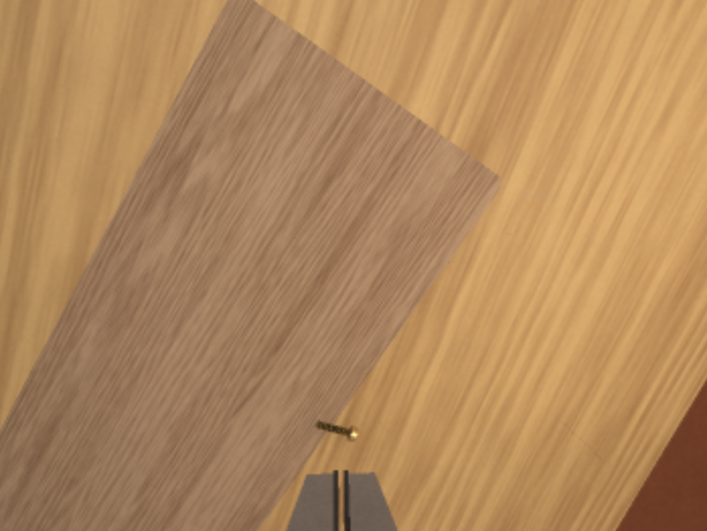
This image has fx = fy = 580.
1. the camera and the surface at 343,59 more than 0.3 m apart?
yes
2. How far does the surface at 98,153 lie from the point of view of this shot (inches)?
14.2 in
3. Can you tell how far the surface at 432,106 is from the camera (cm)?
37.3 cm
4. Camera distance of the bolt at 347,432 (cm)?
41.9 cm
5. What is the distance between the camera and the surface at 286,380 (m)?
0.412 m
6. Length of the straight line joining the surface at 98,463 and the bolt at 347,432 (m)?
0.184 m
